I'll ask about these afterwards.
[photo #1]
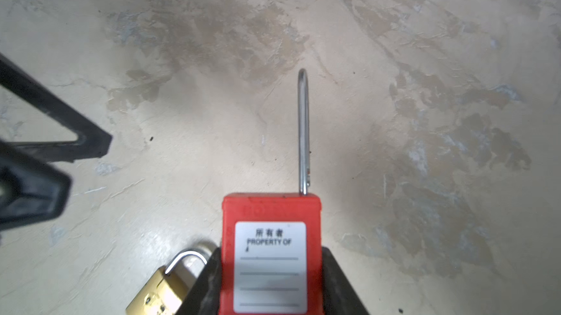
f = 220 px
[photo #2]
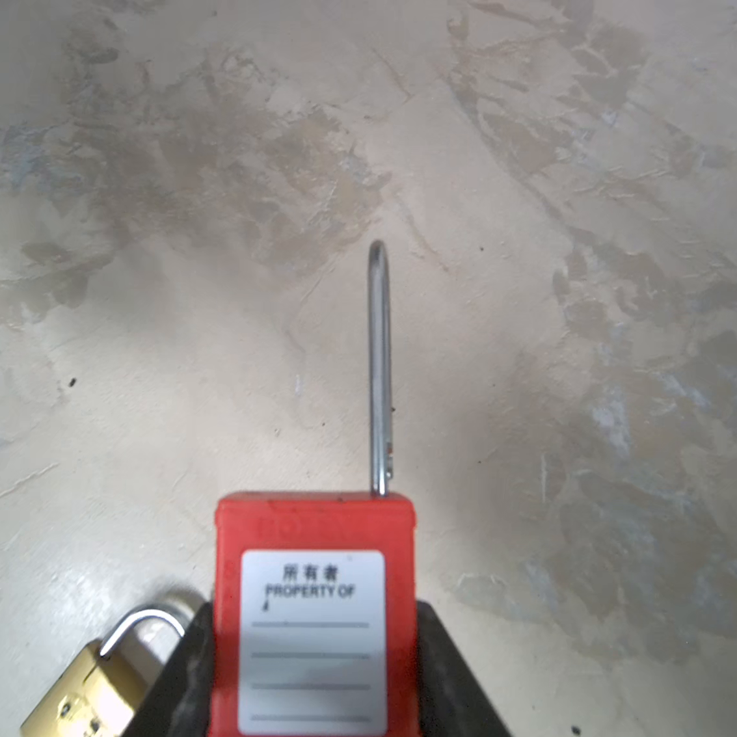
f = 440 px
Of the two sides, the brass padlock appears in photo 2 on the left.
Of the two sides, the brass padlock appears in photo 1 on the left.
